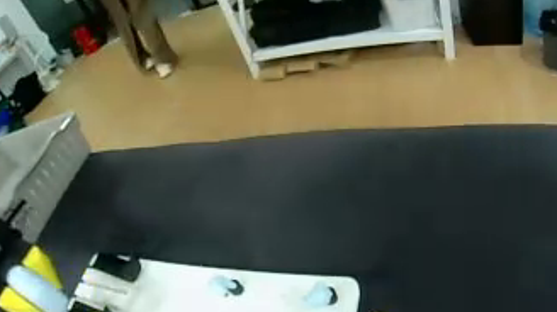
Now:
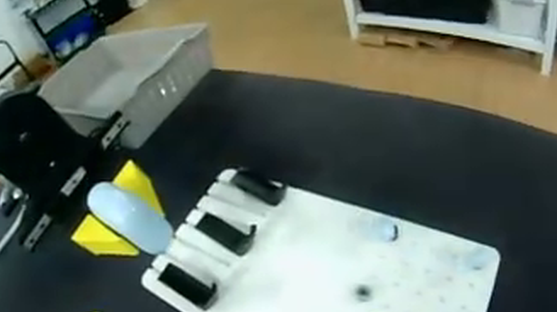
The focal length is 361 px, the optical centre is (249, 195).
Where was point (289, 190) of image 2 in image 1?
[143, 264]
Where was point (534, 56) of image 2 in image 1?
[435, 44]
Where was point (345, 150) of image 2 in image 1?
[195, 210]
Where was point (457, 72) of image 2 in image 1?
[361, 83]
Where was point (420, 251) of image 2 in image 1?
[267, 300]
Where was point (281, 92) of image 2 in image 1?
[142, 164]
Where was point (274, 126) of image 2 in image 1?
[135, 201]
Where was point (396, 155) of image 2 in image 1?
[243, 203]
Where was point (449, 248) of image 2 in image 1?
[298, 290]
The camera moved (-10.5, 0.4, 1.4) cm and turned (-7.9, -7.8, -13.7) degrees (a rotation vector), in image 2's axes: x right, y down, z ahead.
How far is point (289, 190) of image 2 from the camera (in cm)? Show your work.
Same point in image 1: (143, 264)
Lens distortion: small
With the camera's turn undone = (143, 264) rotated by (7.9, 7.8, 13.7) degrees = (188, 192)
Disparity in x = 188 − 289 = -101 px
Pixels from centre = 188 − 249 = -61 px
Depth = (focal length × move right − pixels from centre × move ahead) ÷ disparity = (361 × (-10.5) − (-61) × 1.4) ÷ (-101) = (-3790.5 − (-85.4)) ÷ (-101) = -3705.1 ÷ (-101) = 36.7 cm
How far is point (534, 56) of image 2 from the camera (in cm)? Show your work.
Same point in image 1: (435, 44)
Lens distortion: too large to triangulate
Depth by eye ≈ 135.8 cm
